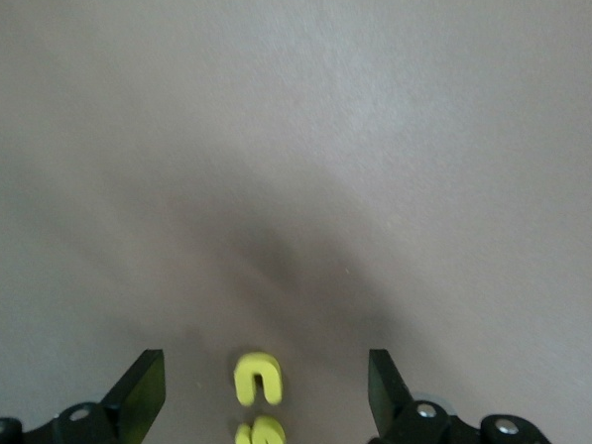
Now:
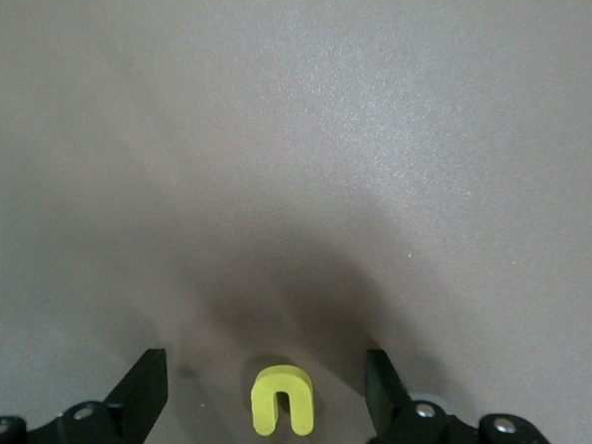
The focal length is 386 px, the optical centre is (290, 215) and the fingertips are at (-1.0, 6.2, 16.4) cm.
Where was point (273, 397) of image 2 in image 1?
[251, 378]
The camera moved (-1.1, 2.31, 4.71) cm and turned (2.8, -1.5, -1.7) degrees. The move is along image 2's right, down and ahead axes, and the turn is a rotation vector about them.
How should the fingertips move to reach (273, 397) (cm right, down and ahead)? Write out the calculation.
Match in image 1: (251, 378)
Lens distortion: small
Corrected for the turn = (251, 378) rotated by (-2.8, 1.5, 1.7) degrees = (255, 399)
Disparity in x = 255 - 273 = -18 px
Pixels from centre = 255 - 290 = -35 px
Depth = (focal length * move right - pixels from centre * move ahead) / disparity = (386 * (-1.1) - (-35) * 4.71) / (-18) = (-424.6 - (-164.85)) / (-18) = -259.75 / (-18) = 14.4 cm
Right of the camera = (x - centre x) * depth / focal length = (273 - 290) * 14.4 / 386 = -0.6 cm
Down from the camera = (y - centre y) * depth / focal length = (397 - 215) * 14.4 / 386 = 6.8 cm
Offset = (right, down, depth) - fingertips = (-0.6, 6.8, 14.4) - (-1.0, 6.2, 16.4) = (0.4, 0.6, -2.0) cm
Would the fingertips close on that exact spot? yes
